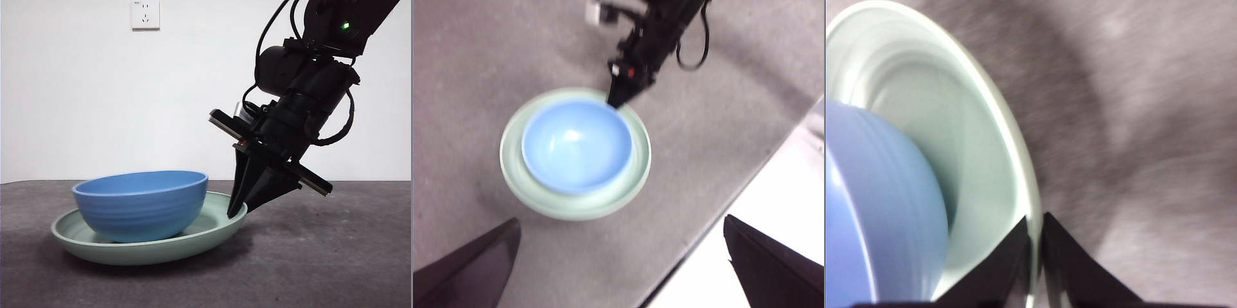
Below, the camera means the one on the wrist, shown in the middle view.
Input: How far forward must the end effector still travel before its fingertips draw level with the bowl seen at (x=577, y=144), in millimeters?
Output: About 299 millimeters along the axis.
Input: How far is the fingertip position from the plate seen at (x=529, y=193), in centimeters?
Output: The plate seen at (x=529, y=193) is 27.6 centimeters away.
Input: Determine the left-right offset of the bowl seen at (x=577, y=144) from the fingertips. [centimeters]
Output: 6.9 centimeters left.
